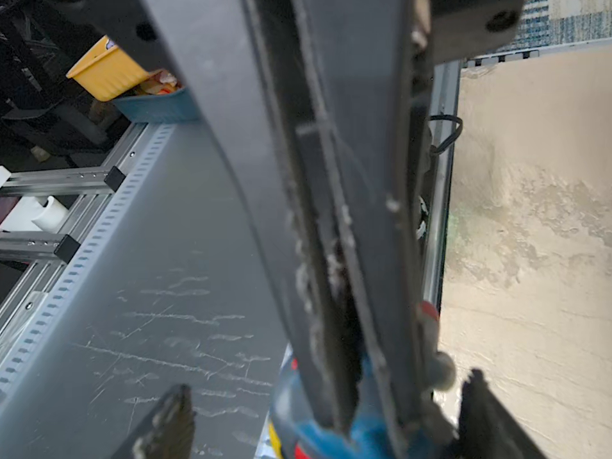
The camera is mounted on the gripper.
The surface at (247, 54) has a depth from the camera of 61 millimeters.
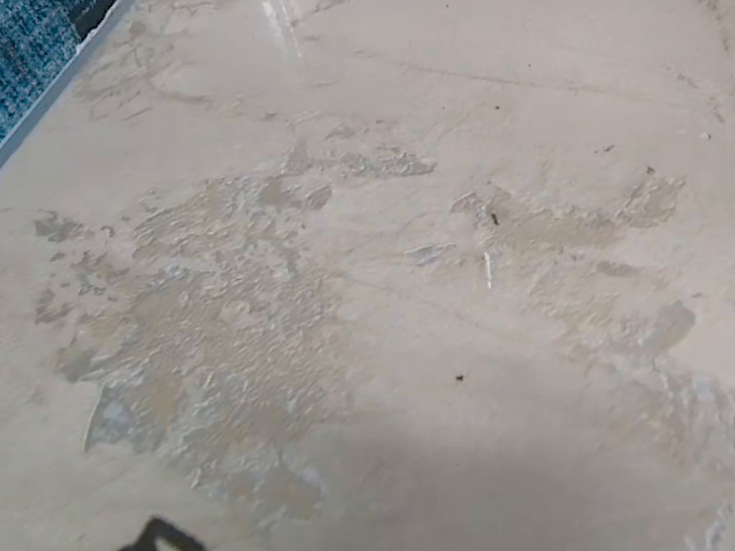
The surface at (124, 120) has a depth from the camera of 274 millimeters.
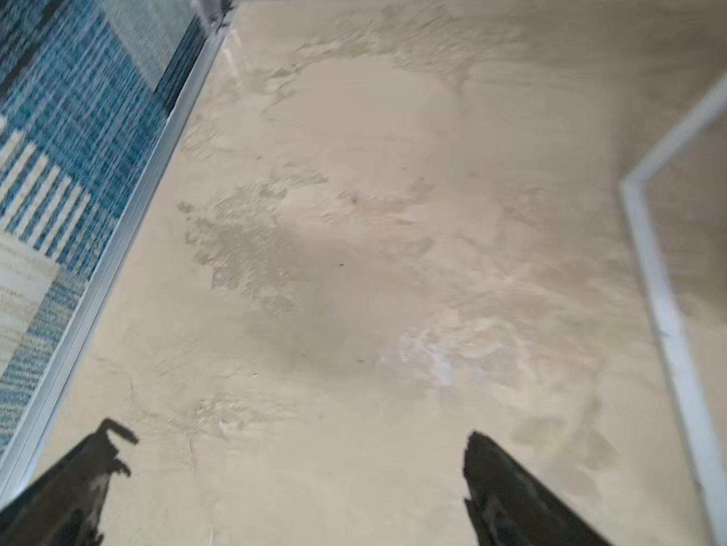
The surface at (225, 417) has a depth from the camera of 232 millimeters.
